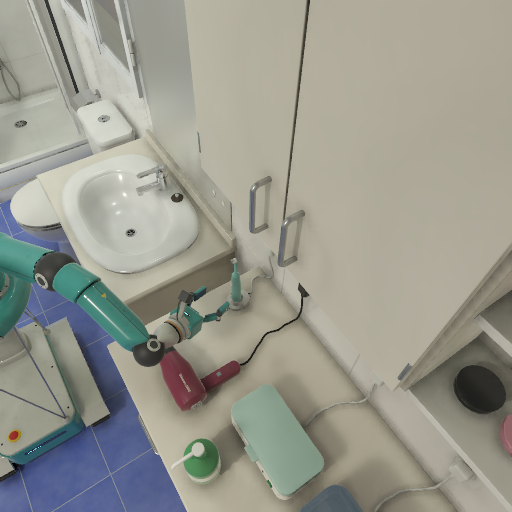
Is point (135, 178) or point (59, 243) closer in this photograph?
point (135, 178)

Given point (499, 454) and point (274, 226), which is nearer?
point (499, 454)

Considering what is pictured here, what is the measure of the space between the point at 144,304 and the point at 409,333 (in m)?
1.07

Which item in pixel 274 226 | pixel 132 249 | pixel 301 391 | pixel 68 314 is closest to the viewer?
pixel 274 226

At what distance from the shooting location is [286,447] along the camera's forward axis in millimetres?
978

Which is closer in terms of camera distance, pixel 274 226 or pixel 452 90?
pixel 452 90

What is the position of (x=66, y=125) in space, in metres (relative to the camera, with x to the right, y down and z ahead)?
(-1.299, -0.895, 2.927)

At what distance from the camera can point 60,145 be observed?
2660 millimetres

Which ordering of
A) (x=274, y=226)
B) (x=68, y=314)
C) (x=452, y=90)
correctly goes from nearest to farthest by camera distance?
(x=452, y=90) < (x=274, y=226) < (x=68, y=314)

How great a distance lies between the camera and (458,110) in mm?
336

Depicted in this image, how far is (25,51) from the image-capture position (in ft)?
9.33

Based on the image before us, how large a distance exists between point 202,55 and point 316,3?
30.3 centimetres

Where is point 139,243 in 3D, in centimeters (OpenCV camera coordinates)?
(-44.8, -4.8, 164.2)

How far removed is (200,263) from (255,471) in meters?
0.67

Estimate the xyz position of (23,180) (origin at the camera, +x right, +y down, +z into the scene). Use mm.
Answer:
(-1451, -471, 2665)

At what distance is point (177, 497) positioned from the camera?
173.2cm

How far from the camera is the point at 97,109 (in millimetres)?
2048

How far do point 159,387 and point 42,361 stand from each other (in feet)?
3.19

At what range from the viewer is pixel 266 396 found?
3.436ft

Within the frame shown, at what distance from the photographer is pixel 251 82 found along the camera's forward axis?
58.3 centimetres

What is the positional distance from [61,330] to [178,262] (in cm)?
91.6

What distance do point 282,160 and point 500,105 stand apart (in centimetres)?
32.9

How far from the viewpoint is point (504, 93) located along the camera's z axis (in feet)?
0.98
